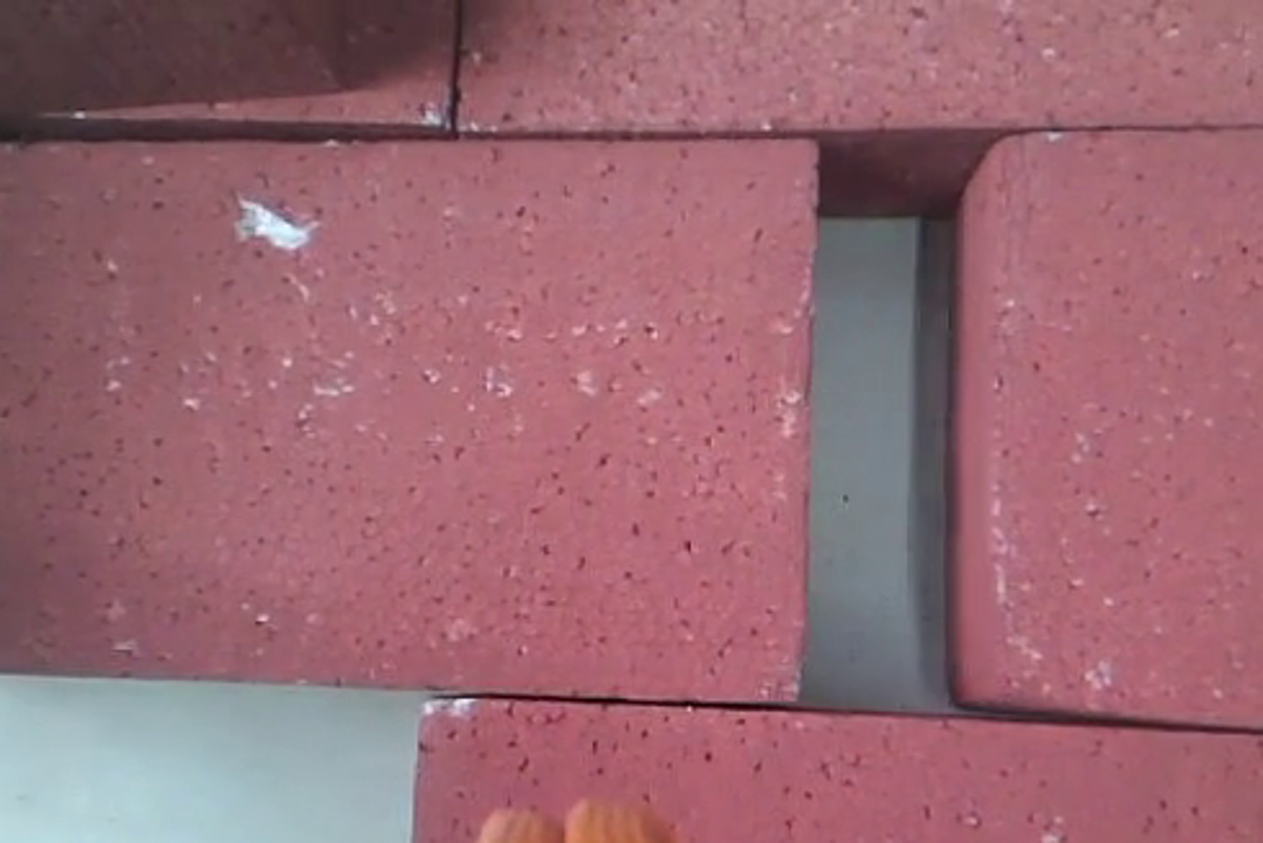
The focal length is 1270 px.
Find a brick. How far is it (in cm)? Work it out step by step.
Location: (1179, 452)
Opposite edges: (1179, 135), (1179, 720)
Size in pixels = 720 - 135 = 585 px
Actual size ≈ 11.5 cm
Depth = focal length · actual size / size in pixels = 1270 · 11.5 / 585 = 25.0 cm
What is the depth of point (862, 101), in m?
0.262
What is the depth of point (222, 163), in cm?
27.9
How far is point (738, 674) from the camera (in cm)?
25.5
